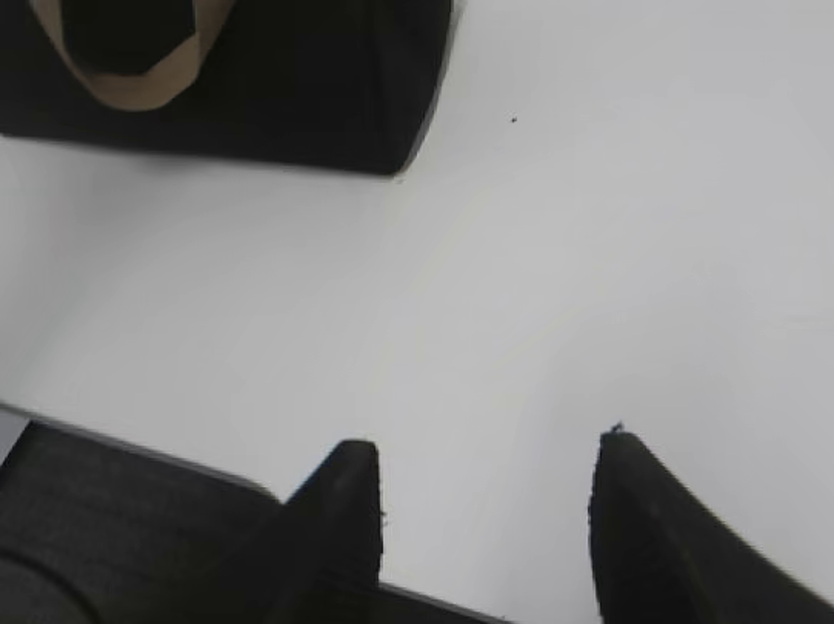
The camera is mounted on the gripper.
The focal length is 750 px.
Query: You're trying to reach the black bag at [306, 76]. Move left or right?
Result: left
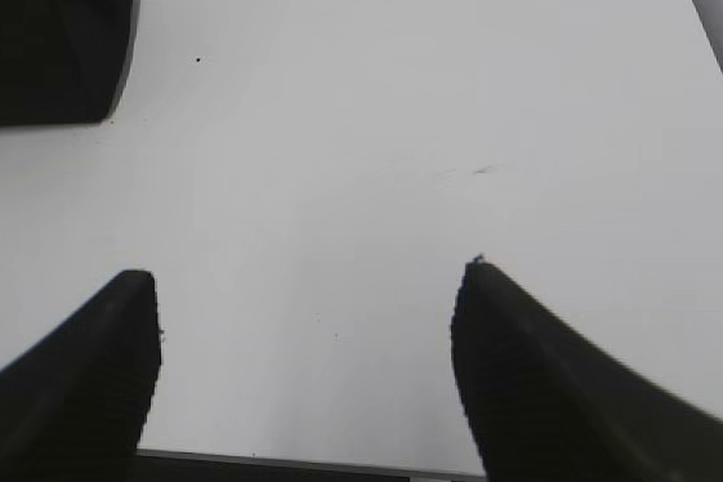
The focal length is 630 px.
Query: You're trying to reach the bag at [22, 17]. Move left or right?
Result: left
